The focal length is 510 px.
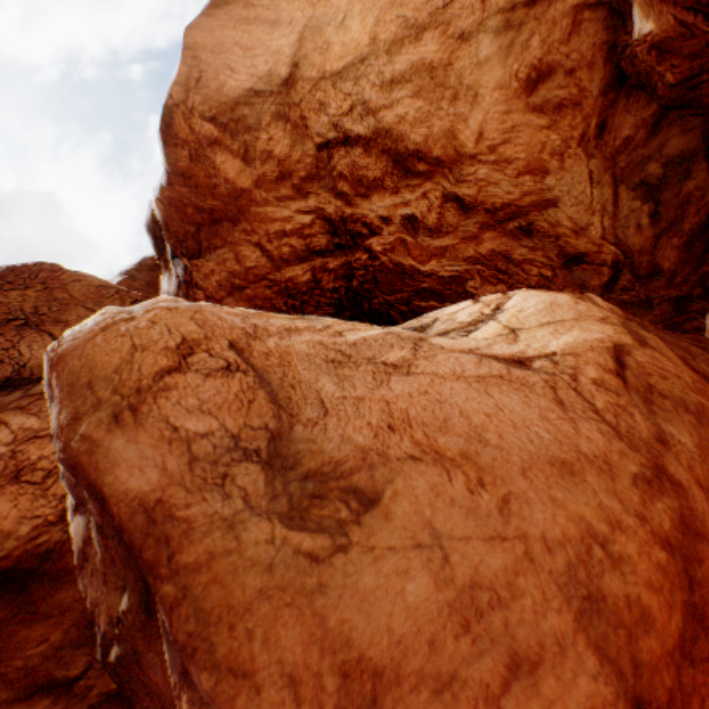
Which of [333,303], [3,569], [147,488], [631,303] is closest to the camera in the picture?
[147,488]

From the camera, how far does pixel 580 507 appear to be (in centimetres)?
443

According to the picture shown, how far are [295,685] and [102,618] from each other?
11.4 feet

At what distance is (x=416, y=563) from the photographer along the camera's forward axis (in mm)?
4083

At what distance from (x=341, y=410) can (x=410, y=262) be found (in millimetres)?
13864

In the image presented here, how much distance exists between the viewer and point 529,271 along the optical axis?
17209 millimetres

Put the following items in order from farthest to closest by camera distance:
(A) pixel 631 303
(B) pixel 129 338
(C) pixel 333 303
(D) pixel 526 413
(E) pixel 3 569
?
1. (C) pixel 333 303
2. (A) pixel 631 303
3. (E) pixel 3 569
4. (B) pixel 129 338
5. (D) pixel 526 413

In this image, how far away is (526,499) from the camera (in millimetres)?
4470

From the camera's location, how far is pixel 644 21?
13.6 meters

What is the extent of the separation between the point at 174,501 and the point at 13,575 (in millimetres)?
11165

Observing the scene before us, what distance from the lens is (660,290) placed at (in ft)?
53.0

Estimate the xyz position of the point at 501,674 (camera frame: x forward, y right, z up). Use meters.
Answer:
(3.65, 1.02, -2.18)

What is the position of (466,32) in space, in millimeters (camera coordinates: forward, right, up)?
(14894, 3490, 10040)

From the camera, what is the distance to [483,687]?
3577 mm

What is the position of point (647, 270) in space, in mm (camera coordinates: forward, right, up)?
(15741, 9481, 2765)

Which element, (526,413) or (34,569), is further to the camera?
(34,569)

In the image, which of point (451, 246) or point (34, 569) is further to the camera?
point (451, 246)

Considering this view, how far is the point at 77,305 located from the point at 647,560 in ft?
79.6

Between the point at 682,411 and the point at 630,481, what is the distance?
1720mm

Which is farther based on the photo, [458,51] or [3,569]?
[458,51]

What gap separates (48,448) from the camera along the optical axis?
14716mm

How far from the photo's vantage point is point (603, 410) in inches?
219

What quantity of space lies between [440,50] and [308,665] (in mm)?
16202
